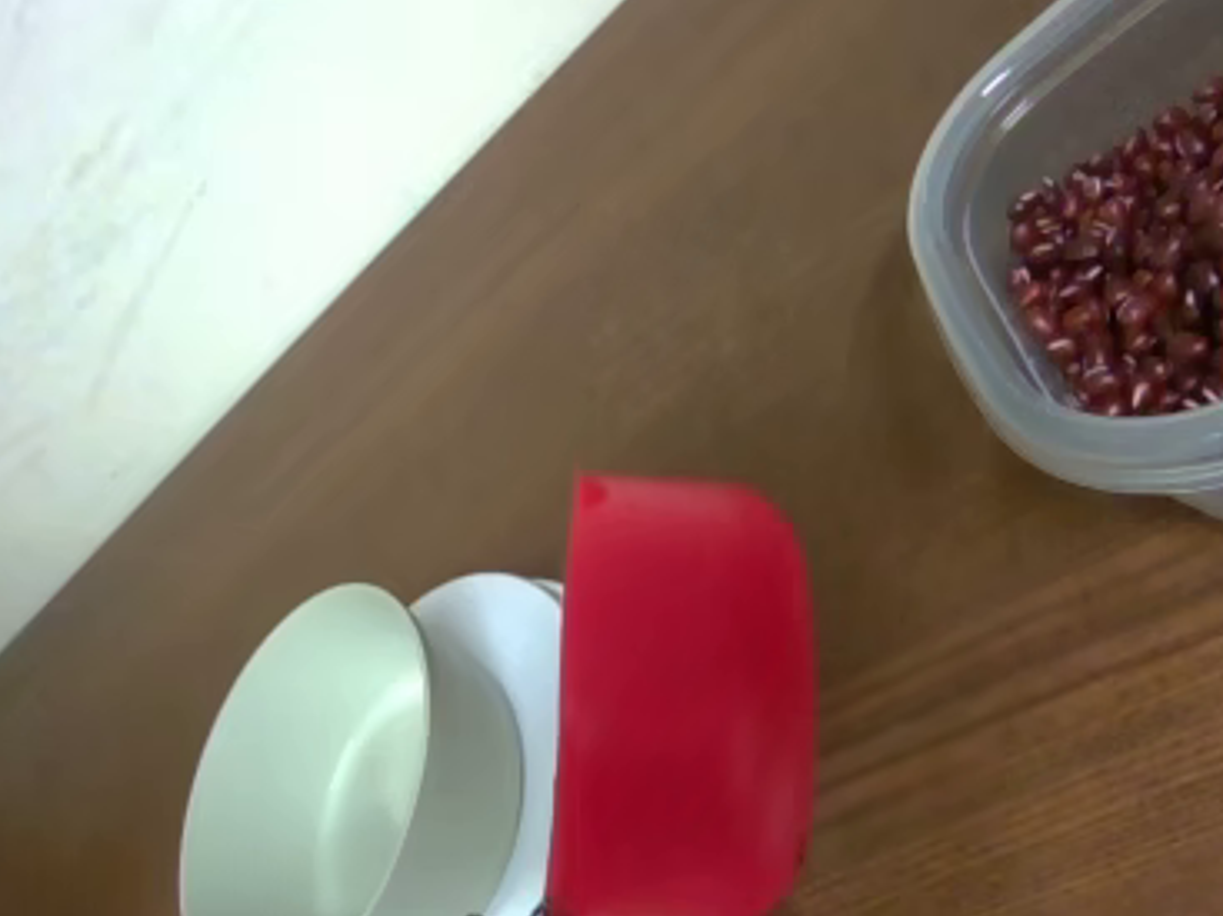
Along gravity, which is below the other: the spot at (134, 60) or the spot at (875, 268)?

The spot at (875, 268) is lower.

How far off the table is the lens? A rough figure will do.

The camera is at 244 mm.

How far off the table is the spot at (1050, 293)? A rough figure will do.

It's 51 mm up.

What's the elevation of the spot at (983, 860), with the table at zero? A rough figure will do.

Its height is 0 mm.

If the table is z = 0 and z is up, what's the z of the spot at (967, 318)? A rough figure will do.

Its height is 74 mm.

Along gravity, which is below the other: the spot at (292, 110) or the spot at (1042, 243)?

The spot at (1042, 243) is lower.

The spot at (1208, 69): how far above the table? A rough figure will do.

Its height is 45 mm.

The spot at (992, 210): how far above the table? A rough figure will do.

Its height is 61 mm.

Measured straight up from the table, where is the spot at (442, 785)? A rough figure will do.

Its height is 79 mm.

